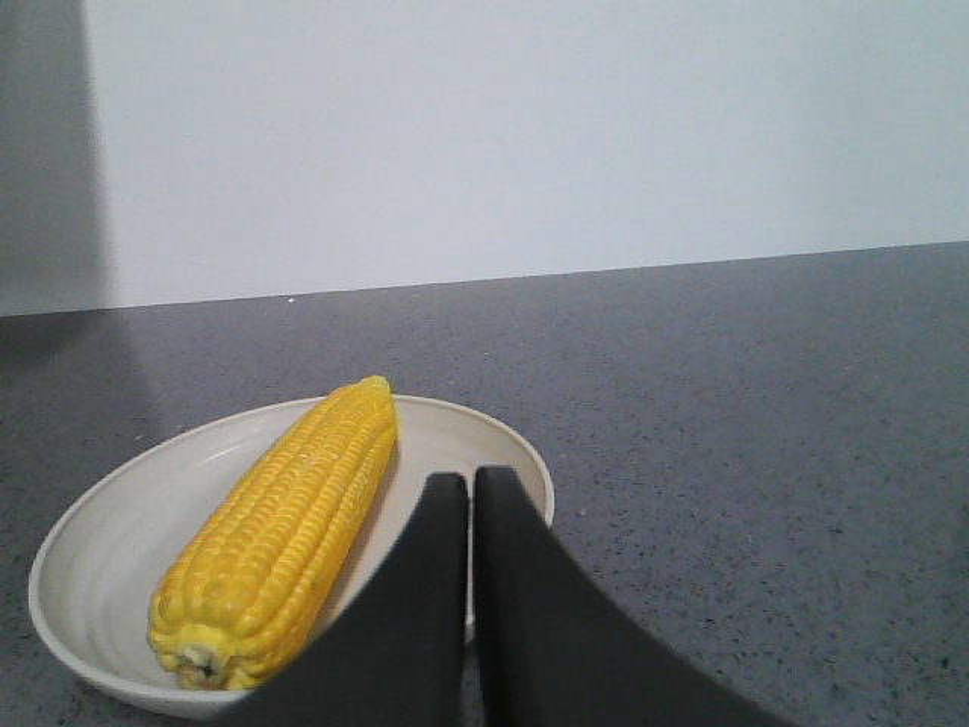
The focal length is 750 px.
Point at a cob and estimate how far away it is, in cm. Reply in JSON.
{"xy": [233, 609], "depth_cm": 22.2}
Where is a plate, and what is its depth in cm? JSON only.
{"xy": [109, 549], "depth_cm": 28.8}
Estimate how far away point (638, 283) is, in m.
0.63
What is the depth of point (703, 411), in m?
0.41
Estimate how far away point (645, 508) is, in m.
0.33
